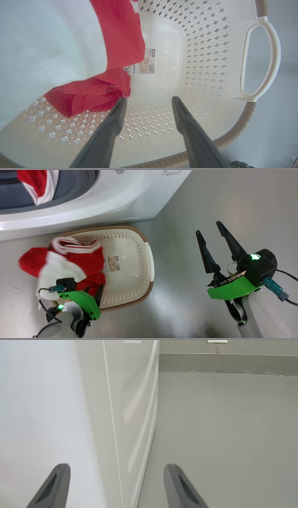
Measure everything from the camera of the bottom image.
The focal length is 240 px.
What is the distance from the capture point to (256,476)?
23.93 inches

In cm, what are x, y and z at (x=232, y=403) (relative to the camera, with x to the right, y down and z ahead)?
(28.0, -6.9, 87.5)

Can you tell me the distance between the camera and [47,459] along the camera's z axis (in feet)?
0.72

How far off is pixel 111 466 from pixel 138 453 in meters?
0.20

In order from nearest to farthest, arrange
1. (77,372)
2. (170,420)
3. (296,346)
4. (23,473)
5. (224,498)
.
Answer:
(77,372) → (23,473) → (224,498) → (170,420) → (296,346)

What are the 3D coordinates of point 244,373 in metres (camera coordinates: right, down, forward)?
(0.372, -0.198, 1.031)

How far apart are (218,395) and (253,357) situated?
0.22 metres

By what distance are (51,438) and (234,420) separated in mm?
687

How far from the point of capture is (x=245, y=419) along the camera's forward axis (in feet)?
2.61

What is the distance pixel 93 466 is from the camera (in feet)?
0.71

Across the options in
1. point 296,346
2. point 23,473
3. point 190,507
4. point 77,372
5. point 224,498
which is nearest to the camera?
point 190,507

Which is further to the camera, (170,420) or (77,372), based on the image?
(170,420)

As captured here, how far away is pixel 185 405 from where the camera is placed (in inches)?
33.83

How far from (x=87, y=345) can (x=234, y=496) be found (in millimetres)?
508

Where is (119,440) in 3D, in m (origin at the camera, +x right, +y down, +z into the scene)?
(-0.036, 0.020, 0.280)

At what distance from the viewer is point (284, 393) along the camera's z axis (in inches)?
36.18

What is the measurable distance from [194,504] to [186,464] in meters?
0.56

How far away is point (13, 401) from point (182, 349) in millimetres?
953

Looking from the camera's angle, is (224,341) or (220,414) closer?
(220,414)

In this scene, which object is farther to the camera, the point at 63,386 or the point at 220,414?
the point at 220,414

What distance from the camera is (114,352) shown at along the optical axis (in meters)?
0.23

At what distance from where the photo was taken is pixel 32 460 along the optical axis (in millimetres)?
225

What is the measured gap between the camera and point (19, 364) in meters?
0.16
